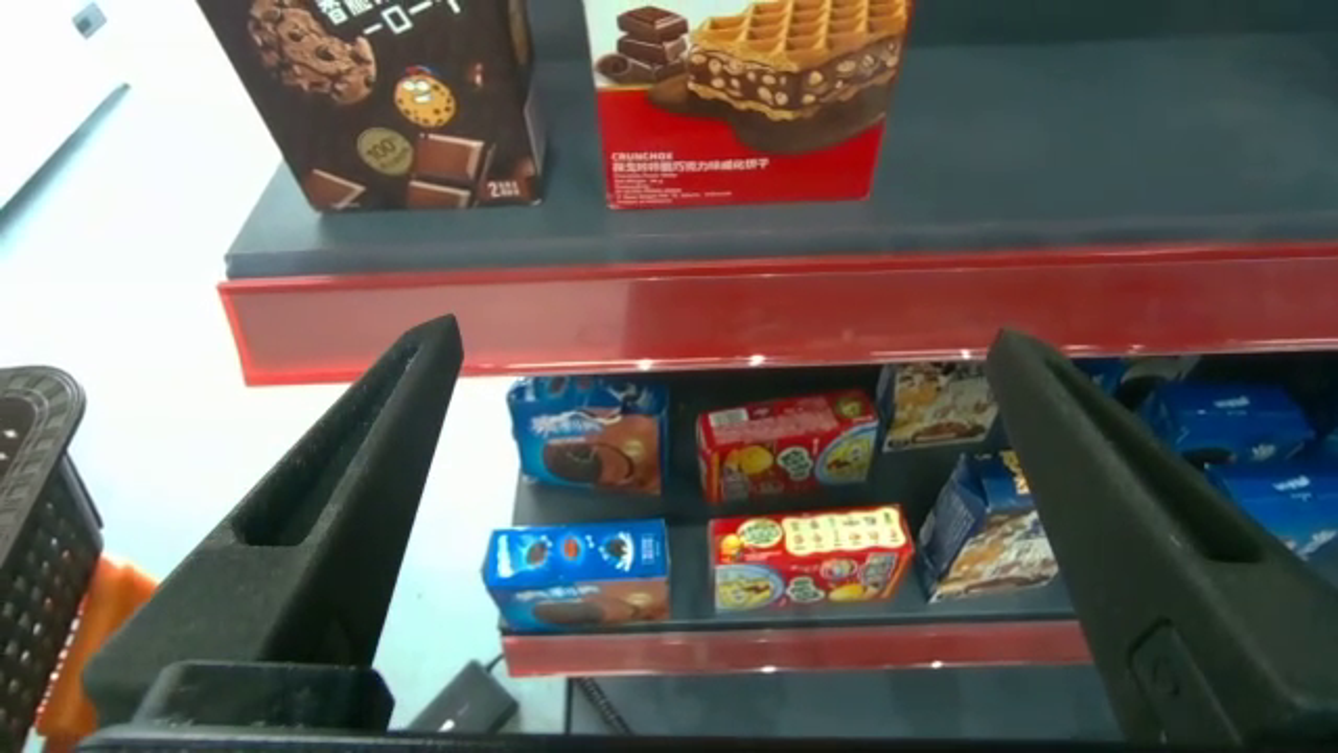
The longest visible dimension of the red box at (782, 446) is 15.2 cm.
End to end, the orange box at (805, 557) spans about 14.7 cm.
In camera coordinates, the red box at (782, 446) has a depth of 57.6 cm.
